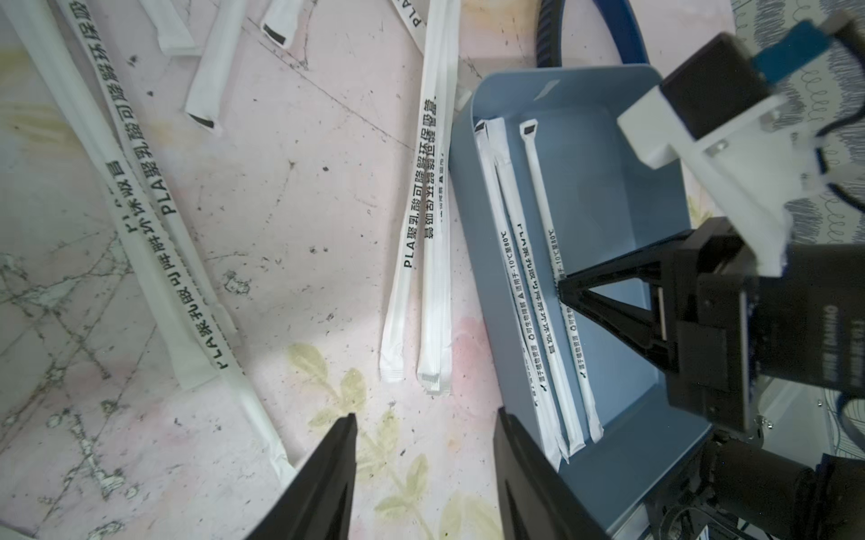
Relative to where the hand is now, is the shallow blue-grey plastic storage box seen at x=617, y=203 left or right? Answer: Right
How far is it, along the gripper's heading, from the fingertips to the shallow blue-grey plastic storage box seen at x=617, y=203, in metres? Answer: 0.189 m
